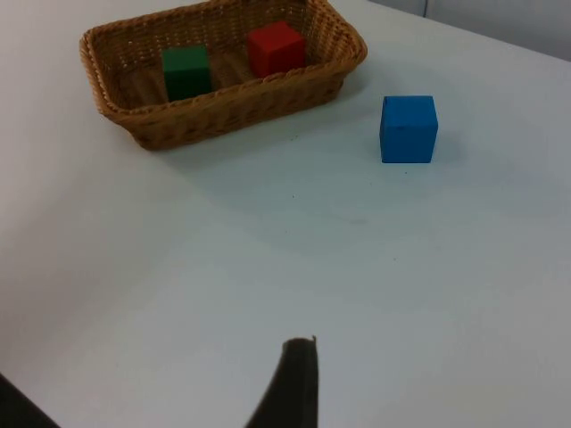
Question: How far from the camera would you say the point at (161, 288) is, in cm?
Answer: 47.1 cm

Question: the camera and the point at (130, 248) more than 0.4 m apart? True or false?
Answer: True

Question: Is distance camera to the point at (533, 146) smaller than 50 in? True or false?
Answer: True

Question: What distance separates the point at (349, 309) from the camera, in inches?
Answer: 17.7 in

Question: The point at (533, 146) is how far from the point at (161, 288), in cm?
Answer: 40.5 cm

